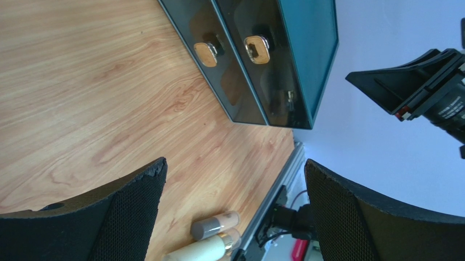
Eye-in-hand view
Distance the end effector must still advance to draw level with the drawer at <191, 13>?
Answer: Looks like 218 mm.
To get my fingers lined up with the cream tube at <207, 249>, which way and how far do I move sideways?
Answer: Best guess: 46 mm to the left.
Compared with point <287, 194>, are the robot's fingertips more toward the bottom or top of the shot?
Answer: The robot's fingertips are nearer the top of the shot than point <287, 194>.
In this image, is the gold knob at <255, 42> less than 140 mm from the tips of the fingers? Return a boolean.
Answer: false
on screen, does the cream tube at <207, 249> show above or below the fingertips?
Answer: In the photo, the cream tube at <207, 249> is below the fingertips.
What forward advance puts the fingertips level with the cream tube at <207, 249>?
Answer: Looks like 18 mm.
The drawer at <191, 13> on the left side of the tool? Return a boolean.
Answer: true
